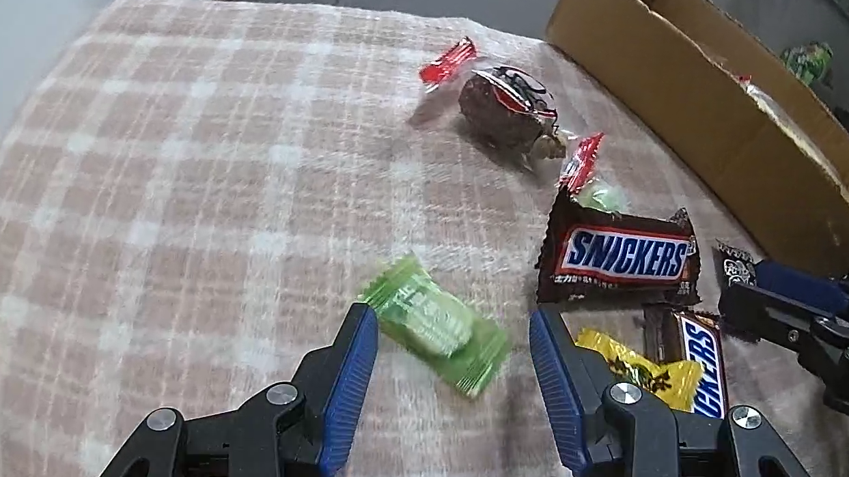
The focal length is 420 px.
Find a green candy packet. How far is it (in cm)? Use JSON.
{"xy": [463, 344], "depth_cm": 12.3}
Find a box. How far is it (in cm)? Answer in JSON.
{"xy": [634, 24], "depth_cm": 20.6}
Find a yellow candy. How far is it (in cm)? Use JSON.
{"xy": [672, 382], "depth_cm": 11.0}
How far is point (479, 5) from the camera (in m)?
0.632
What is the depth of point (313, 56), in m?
0.190
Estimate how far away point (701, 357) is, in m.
0.119
